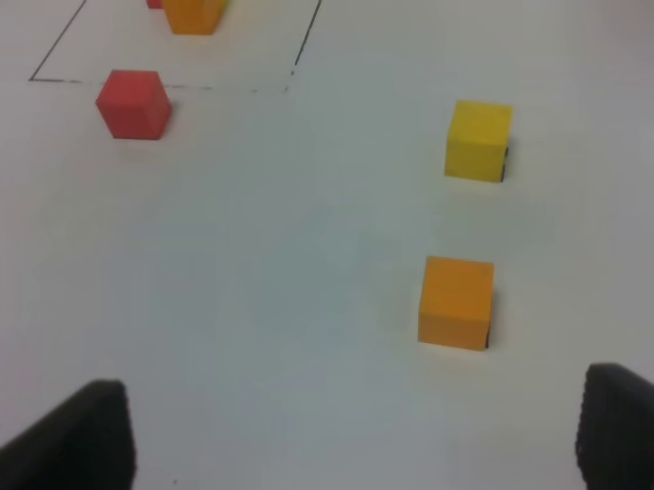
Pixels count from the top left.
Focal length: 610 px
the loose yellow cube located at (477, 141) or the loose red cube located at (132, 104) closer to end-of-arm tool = The loose yellow cube.
